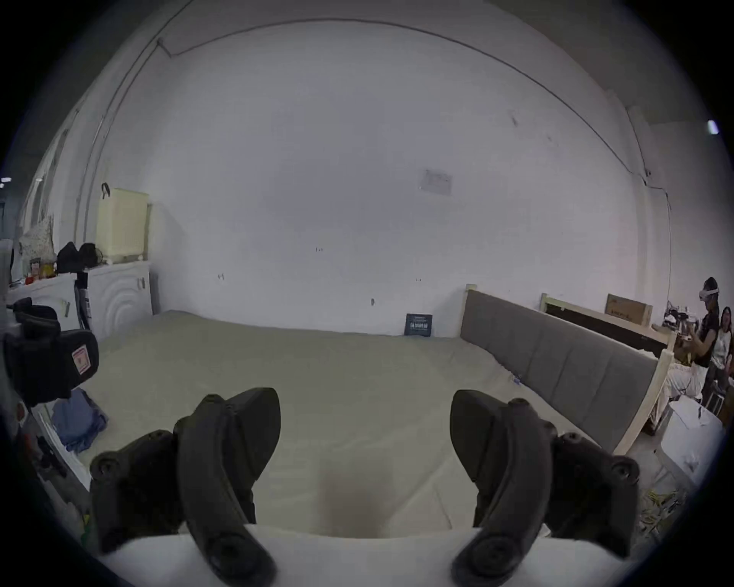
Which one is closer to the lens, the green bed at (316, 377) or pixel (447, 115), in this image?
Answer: The green bed at (316, 377)
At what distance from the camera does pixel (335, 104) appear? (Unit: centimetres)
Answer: 104.8 centimeters
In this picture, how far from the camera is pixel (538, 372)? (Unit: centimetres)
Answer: 61.3 centimeters
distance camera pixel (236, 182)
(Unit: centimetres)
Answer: 109.0 centimeters
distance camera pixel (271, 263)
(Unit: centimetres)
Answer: 120.7 centimeters
